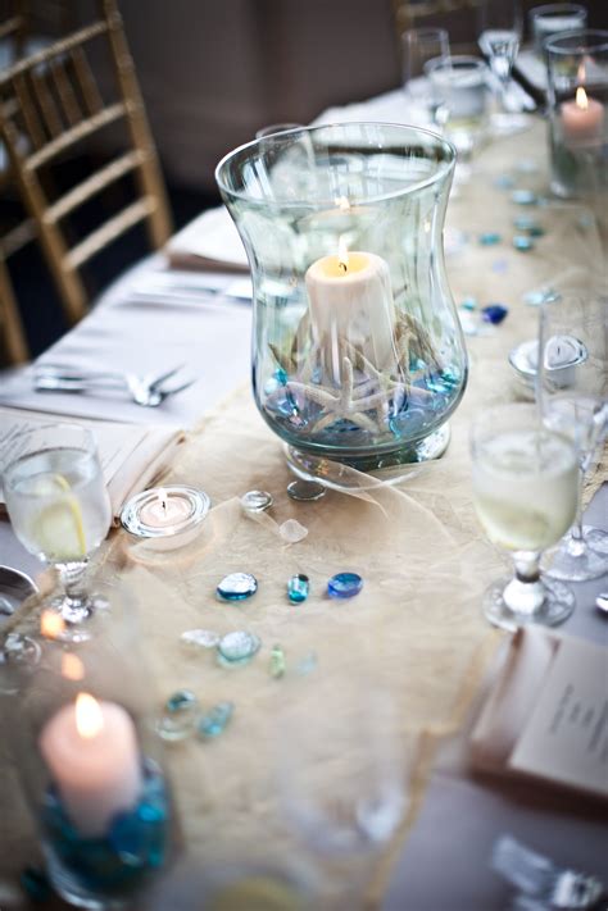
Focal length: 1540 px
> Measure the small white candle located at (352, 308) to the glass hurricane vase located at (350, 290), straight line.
Approximately 1.5 cm.
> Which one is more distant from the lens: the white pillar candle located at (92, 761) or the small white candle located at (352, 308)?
It's the small white candle.
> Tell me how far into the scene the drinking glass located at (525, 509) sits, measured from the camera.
The camera is 103.4 cm from the drinking glass located at (525, 509).
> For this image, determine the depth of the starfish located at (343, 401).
I'd estimate 119.8 cm.
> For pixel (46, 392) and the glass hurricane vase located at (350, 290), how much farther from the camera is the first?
Roughly 24.5 cm.
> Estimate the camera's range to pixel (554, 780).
The depth is 96.5 cm.
